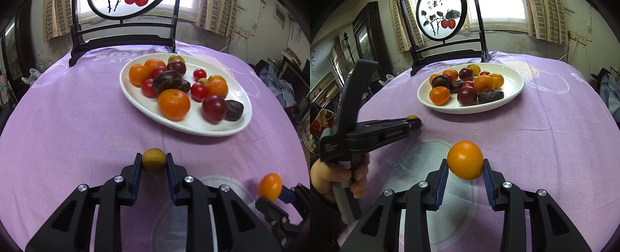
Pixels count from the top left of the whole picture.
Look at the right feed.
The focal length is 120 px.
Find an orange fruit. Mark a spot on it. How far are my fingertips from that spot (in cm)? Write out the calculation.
Where the fingertips would meet: at (466, 164), depth ≈ 12.9 cm
Orange fruit: at (465, 159), depth ≈ 10.5 cm
Ahead = object depth - fingertip depth = 10.5 - 12.9 = -2.4 cm
Right of the fingertips ≈ -0.1 cm
Down from the fingertips ≈ -1.2 cm
Straight-line distance = sqrt(ahead^2 + right^2 + down^2) = sqrt((-2.4)^2 + (-0.1)^2 + (-1.2)^2) = 2.7 cm
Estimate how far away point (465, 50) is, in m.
0.414
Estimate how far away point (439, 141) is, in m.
0.192
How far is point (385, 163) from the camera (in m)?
0.177
